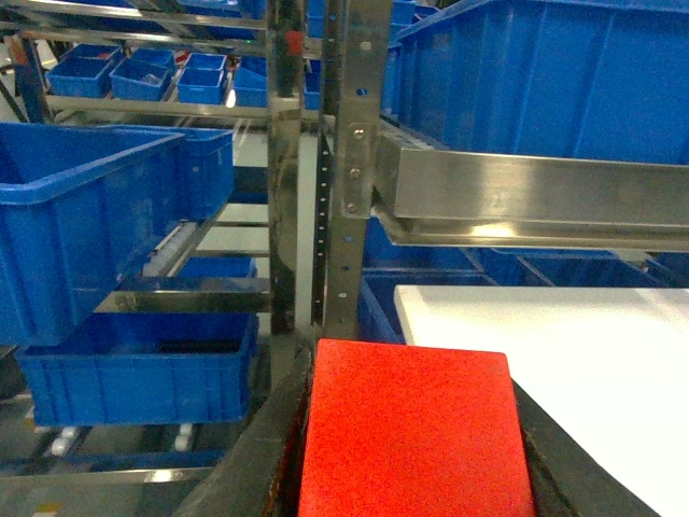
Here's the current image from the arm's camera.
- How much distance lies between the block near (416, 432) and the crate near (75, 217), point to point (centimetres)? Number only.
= 49.4
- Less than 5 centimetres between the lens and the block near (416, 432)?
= no
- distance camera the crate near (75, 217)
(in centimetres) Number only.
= 45.1
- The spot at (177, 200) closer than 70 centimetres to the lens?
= no
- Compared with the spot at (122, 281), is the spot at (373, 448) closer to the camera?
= yes
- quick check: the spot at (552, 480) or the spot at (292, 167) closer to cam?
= spot at (552, 480)
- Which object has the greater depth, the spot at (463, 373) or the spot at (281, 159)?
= spot at (281, 159)
